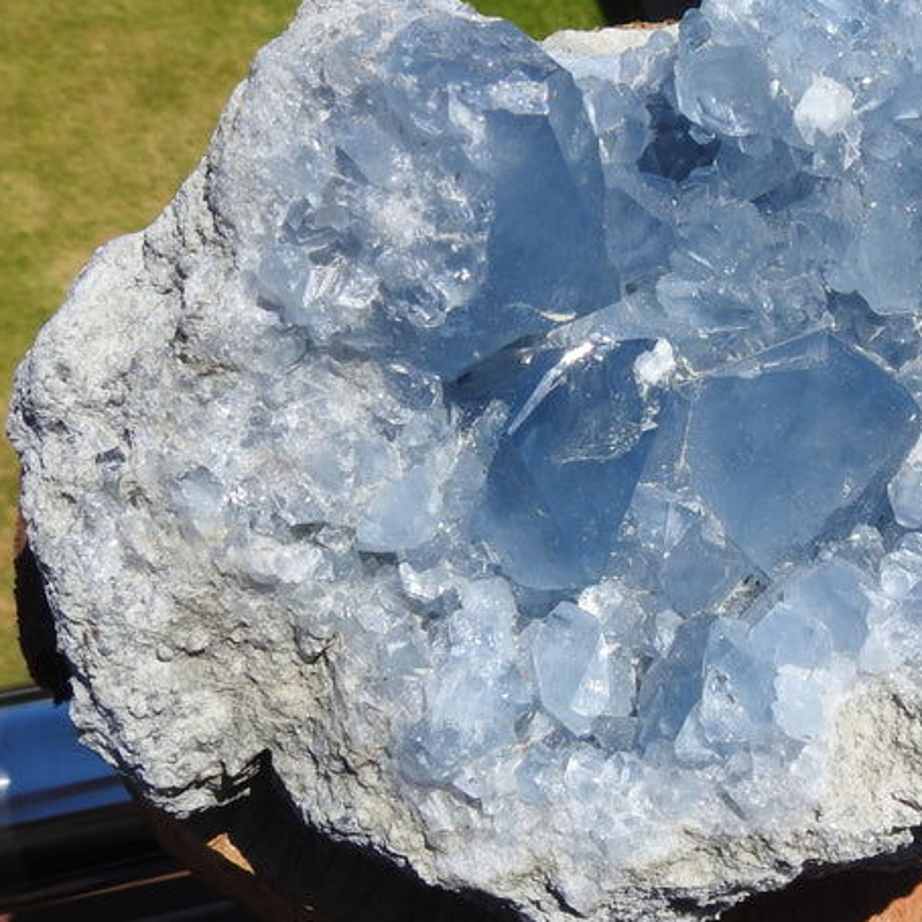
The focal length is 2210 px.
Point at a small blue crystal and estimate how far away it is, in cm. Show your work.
Pixel: (567, 468)
Opposite edges: (527, 585), (616, 344)
Size in the image = sqrt((616 - 527)^2 + (585 - 344)^2) = 257 px
Real size ≈ 4.4 cm
Distance from the camera = focal length * real size / size in the image = 2210 * 4.4 / 257 = 37.8 cm
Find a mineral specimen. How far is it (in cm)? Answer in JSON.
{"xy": [681, 451], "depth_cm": 39.1}
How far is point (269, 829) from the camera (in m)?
0.401
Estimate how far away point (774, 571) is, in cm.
38.7
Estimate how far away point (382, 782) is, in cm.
36.9
